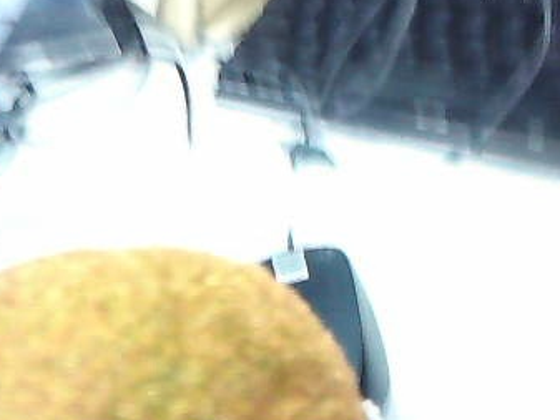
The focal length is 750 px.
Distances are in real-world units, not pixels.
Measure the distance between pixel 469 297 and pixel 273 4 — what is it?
0.21m

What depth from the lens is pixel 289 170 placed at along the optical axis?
0.41 meters

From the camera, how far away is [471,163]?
0.38 meters

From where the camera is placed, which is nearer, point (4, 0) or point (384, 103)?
point (384, 103)

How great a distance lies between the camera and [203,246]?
1.253 feet

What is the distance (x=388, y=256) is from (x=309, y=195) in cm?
5.6

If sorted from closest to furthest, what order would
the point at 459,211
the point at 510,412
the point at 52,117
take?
the point at 510,412
the point at 459,211
the point at 52,117

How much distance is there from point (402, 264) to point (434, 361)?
4.9 centimetres

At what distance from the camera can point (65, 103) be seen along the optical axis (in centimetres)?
48.0

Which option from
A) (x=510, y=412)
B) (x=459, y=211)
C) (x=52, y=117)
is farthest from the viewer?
(x=52, y=117)

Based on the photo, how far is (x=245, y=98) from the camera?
429 millimetres

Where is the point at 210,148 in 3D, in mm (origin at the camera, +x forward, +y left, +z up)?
(428, 40, 35)

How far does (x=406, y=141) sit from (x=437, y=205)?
38 millimetres

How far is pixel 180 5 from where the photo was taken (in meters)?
0.46

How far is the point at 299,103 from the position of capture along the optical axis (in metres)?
0.41

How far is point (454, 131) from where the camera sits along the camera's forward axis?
0.37 m

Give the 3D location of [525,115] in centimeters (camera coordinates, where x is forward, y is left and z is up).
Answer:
(36.3, -11.5, 4.5)

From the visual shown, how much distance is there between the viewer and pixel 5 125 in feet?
1.56

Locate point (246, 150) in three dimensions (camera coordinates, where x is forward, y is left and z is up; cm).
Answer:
(42.2, 1.9, 3.3)

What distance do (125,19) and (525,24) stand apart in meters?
0.25

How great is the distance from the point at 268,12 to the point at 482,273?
0.20m

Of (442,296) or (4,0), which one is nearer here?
(442,296)

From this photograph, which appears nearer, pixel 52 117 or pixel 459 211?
pixel 459 211
